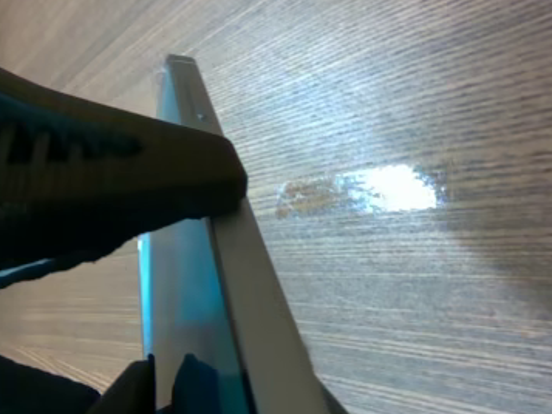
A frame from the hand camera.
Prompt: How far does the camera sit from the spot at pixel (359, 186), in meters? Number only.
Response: 0.223

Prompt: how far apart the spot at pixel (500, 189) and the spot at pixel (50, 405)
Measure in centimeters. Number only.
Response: 15.7

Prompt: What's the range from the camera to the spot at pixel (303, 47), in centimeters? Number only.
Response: 24.0

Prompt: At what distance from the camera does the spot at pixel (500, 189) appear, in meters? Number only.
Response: 0.184

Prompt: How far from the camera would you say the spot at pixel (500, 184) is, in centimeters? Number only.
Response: 18.4

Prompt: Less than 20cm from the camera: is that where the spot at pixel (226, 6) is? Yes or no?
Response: no

